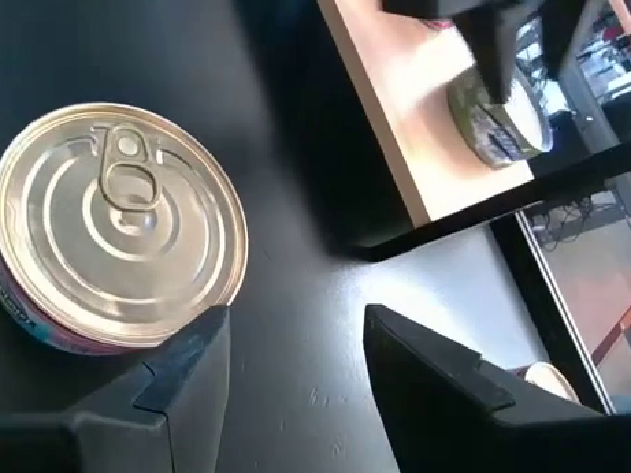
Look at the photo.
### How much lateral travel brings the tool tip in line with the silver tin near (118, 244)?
For the silver tin near (118, 244): 2.2 inches to the left.

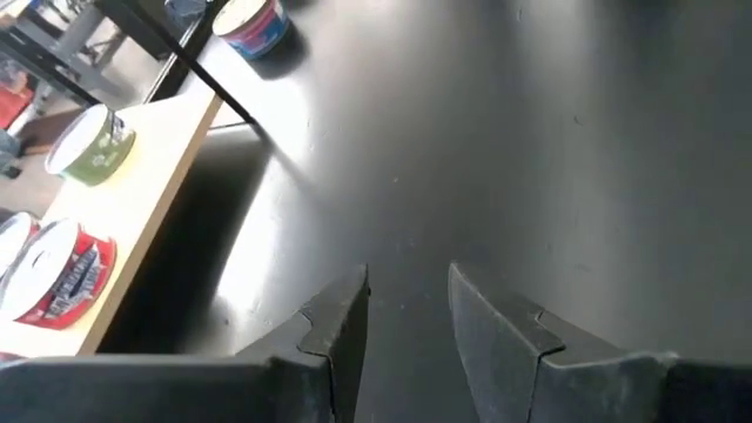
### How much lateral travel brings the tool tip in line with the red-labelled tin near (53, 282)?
For the red-labelled tin near (53, 282): 9.6 inches to the left.

